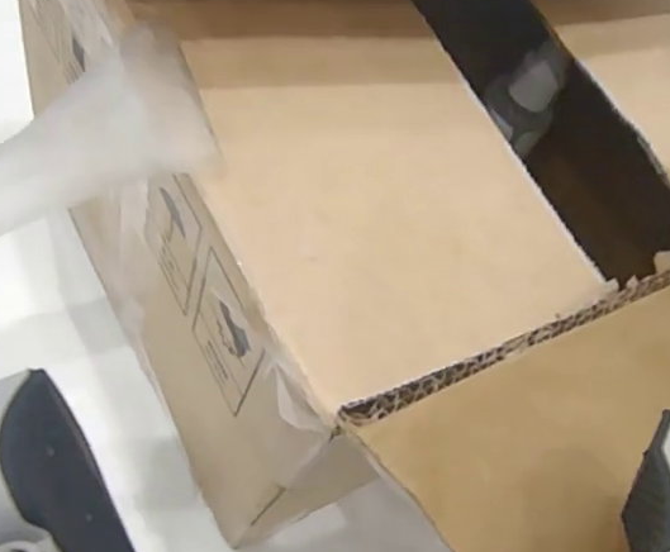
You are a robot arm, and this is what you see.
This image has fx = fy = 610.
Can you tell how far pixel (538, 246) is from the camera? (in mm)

197mm from the camera.

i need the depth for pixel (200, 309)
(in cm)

The camera is 19cm from pixel (200, 309).

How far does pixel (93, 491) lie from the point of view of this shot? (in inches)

About 4in.

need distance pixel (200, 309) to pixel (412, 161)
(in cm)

Around 8cm, point to point.

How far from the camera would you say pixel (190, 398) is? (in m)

0.23m, roughly.

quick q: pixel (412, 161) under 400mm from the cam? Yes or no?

Yes.

